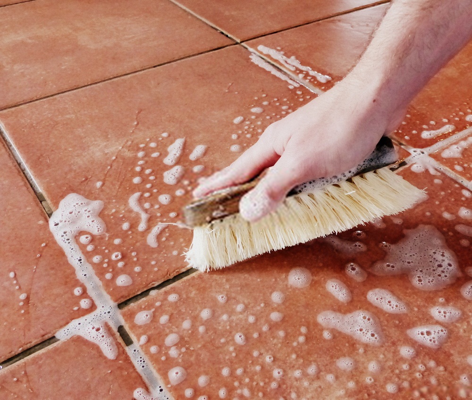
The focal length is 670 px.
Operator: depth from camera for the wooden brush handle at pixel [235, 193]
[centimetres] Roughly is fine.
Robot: About 53 centimetres from the camera.
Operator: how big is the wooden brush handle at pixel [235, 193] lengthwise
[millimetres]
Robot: I'd guess 174 millimetres.
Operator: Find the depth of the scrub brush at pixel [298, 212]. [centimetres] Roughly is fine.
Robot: The scrub brush at pixel [298, 212] sits about 56 centimetres away.
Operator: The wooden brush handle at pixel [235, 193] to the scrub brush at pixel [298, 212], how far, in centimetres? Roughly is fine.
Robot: Best guess: 6 centimetres.
